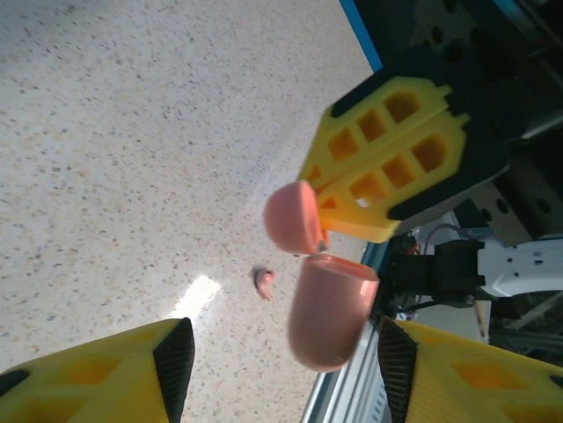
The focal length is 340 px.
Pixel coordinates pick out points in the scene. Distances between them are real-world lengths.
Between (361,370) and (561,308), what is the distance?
12.305 feet

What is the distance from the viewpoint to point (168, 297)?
0.918 feet

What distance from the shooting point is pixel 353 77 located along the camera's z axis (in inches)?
21.31

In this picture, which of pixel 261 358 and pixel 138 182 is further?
pixel 261 358

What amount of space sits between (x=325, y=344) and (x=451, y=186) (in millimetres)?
62

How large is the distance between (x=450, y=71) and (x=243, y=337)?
0.292 m

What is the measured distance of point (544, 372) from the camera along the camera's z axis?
6.6cm

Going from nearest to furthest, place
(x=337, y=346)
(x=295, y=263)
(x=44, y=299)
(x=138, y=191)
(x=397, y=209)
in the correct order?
(x=337, y=346), (x=397, y=209), (x=44, y=299), (x=138, y=191), (x=295, y=263)

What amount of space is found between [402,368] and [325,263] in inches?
1.26

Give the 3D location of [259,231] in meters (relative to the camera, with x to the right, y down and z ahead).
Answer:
(-0.024, 0.021, 0.361)

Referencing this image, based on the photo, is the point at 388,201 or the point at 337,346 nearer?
the point at 337,346

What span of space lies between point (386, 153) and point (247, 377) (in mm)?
287

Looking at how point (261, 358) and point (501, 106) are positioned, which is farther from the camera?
point (261, 358)

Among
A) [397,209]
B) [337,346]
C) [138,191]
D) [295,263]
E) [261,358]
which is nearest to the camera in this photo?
[337,346]

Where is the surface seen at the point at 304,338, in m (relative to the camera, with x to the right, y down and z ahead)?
(0.006, 0.035, 0.094)

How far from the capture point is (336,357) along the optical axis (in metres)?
0.093

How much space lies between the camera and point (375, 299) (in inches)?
19.92

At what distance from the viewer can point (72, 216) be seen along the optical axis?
235 mm

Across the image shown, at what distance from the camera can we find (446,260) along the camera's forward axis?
465 millimetres

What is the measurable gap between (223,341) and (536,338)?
3878mm

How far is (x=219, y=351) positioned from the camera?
30.9 centimetres

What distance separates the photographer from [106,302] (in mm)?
245

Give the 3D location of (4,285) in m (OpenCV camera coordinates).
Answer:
(-0.167, 0.045, 0.205)
